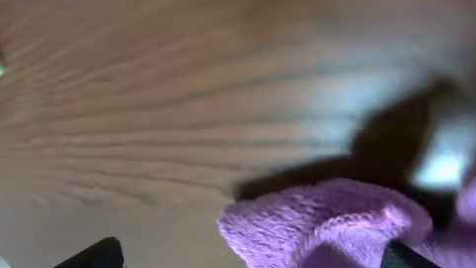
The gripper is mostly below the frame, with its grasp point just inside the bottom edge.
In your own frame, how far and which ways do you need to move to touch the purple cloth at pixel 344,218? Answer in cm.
right 3.1 centimeters / up 0.5 centimeters / forward 1.6 centimeters
